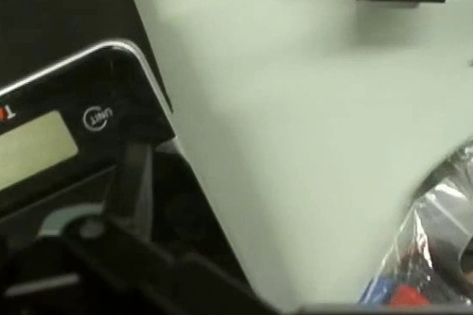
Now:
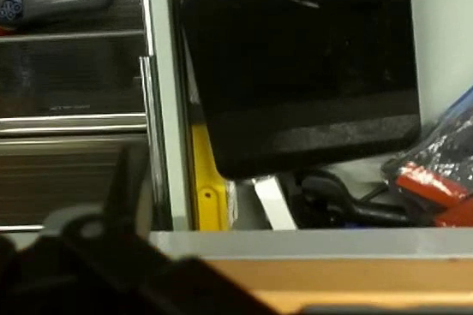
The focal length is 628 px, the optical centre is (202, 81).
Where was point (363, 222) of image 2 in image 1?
out of view
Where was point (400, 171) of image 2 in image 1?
out of view
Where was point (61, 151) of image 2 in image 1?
out of view
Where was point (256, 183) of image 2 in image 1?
out of view
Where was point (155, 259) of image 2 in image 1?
on the gripper
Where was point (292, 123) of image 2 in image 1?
out of view
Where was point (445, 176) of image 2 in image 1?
out of view
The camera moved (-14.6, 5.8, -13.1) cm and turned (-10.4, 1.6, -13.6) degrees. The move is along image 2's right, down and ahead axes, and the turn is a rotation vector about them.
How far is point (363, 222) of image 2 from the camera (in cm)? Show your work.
In image 1: out of view, so can't triangulate
Depth by eye ≈ 47.8 cm
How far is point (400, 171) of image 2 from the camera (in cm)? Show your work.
In image 1: out of view, so can't triangulate
Depth by eye ≈ 45.4 cm
